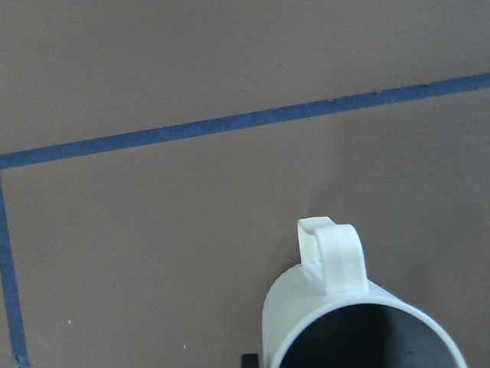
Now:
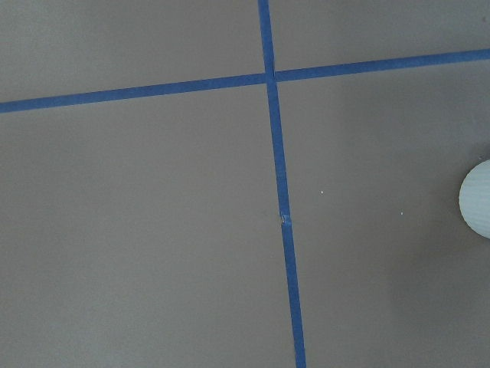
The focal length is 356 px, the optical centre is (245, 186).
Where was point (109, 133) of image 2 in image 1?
out of view
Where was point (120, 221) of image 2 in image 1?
out of view
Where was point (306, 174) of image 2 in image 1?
[47, 297]
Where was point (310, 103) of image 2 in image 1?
[46, 196]
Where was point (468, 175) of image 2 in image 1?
[271, 286]
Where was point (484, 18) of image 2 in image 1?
[281, 64]
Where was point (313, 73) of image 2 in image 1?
[48, 156]
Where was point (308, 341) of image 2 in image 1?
out of view
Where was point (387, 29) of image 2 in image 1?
[146, 89]
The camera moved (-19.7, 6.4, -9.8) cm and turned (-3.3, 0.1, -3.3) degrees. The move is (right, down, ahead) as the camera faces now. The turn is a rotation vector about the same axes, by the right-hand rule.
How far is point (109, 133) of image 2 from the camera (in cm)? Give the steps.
In image 1: out of view, so can't triangulate
Estimated depth ≈ 34.1 cm
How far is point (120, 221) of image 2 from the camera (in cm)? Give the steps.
In image 1: out of view, so can't triangulate
Estimated depth ≈ 34.5 cm
